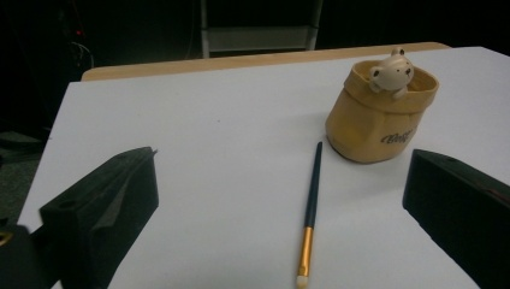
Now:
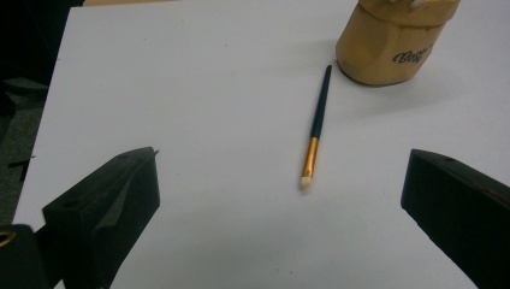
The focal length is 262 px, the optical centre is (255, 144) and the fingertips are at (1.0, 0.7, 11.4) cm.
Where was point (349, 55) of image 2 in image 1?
[339, 134]
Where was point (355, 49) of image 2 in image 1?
[344, 130]
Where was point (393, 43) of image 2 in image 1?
[380, 127]
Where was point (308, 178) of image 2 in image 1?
[304, 278]
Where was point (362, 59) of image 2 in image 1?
[352, 139]
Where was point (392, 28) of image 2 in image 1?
[378, 114]
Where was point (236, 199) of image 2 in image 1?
out of view
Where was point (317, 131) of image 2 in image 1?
[311, 220]
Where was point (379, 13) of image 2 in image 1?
[365, 101]
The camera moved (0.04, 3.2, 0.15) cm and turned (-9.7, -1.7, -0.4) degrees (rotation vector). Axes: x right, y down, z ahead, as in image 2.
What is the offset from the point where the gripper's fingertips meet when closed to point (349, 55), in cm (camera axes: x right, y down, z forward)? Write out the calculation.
In image 1: (339, 134)
Lens distortion: small
Corrected for the turn = (339, 134) rotated by (9.7, 1.7, 0.4) degrees = (350, 89)
Parallax in y = 89 - 55 = 34 px
Pixels from centre = 89 - 144 = -55 px
Depth = (focal length * move down - pixels from centre * move ahead) / parallax = (262 * 3.2 - (-55) * 0.15) / 34 = (838.4 - (-8.25)) / 34 = 846.65 / 34 = 24.9 cm
Right of the camera = (x - centre x) * depth / focal length = (349 - 255) * 24.9 / 262 = 8.9 cm
Down from the camera = (y - centre y) * depth / focal length = (55 - 144) * 24.9 / 262 = -8.5 cm
Offset = (right, down, depth) - fingertips = (8.9, -8.5, 24.9) - (1.0, 0.7, 11.4) = (7.9, -9.2, 13.5) cm
Would the fingertips close on that exact spot? no
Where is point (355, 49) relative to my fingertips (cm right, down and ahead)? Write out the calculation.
In image 1: (344, 130)
Lens distortion: small
Corrected for the turn = (344, 130) rotated by (9.7, 1.7, 0.4) degrees = (355, 85)
Parallax in y = 85 - 49 = 36 px
Pixels from centre = 85 - 144 = -59 px
Depth = (focal length * move down - pixels from centre * move ahead) / parallax = (262 * 3.2 - (-59) * 0.15) / 36 = (838.4 - (-8.85)) / 36 = 847.25 / 36 = 23.5 cm
Right of the camera = (x - centre x) * depth / focal length = (355 - 255) * 23.5 / 262 = 9.0 cm
Down from the camera = (y - centre y) * depth / focal length = (49 - 144) * 23.5 / 262 = -8.5 cm
Offset = (right, down, depth) - fingertips = (9.0, -8.5, 23.5) - (1.0, 0.7, 11.4) = (8.0, -9.2, 12.1) cm
Would the fingertips close on that exact spot? no
